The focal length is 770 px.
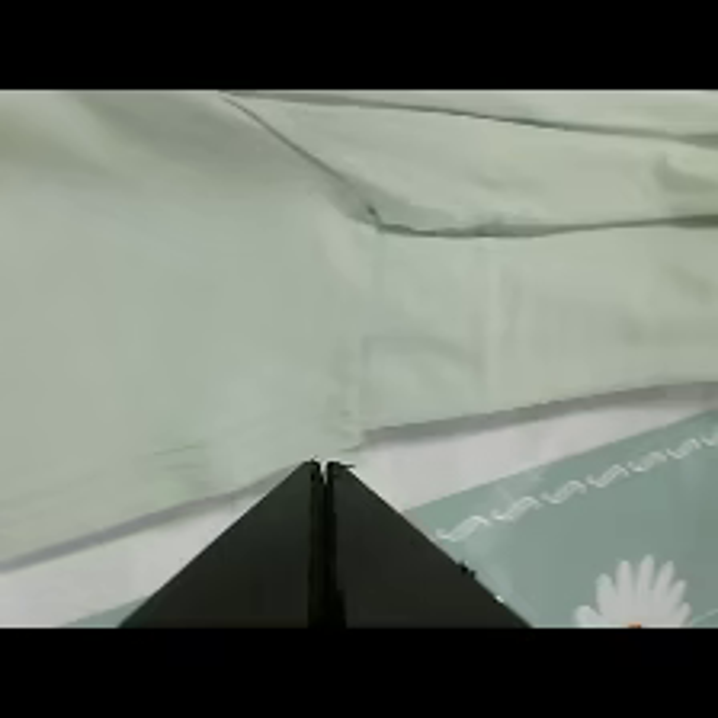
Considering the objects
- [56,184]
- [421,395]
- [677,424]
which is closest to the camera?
[56,184]

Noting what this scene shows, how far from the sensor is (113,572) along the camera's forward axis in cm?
28.3

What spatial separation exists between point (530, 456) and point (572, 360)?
0.188 feet

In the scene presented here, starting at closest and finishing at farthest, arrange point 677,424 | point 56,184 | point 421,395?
point 56,184 → point 421,395 → point 677,424

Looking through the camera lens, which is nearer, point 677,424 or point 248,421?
point 248,421

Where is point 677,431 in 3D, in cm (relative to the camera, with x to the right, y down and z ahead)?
(21.0, 3.6, 47.1)

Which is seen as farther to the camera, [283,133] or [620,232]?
[620,232]

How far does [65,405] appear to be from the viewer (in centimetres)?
26.9

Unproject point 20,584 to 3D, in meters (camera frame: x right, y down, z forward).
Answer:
(-0.108, 0.074, 0.265)

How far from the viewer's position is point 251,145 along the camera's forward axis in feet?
0.978

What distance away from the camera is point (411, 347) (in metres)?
0.351

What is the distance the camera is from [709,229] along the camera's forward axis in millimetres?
472

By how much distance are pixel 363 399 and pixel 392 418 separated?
0.062 ft

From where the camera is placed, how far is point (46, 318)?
0.263 meters

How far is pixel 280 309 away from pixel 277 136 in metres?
0.068

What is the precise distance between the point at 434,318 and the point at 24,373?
181mm

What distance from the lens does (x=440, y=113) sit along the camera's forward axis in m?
0.348

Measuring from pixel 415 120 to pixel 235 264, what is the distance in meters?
0.109

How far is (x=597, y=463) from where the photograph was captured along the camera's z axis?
0.431 metres

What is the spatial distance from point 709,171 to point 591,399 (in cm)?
16.6

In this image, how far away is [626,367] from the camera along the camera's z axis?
43.8 cm

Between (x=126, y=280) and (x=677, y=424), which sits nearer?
(x=126, y=280)

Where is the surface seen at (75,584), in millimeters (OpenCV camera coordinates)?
(-93, 76, 275)
